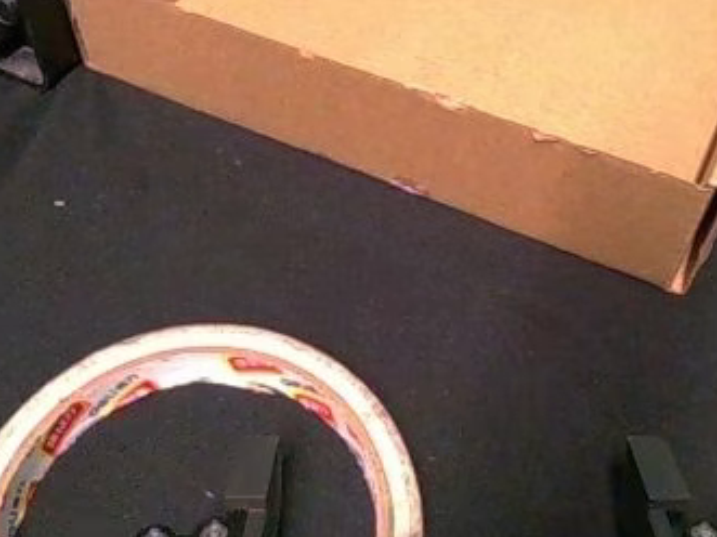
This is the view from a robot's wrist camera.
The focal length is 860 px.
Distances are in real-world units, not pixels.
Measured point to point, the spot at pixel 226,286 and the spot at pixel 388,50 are 10.5 cm apart.
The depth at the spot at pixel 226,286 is 22.2 cm.
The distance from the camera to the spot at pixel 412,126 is 22.2 cm.
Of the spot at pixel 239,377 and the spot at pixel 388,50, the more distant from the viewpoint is the spot at pixel 388,50.
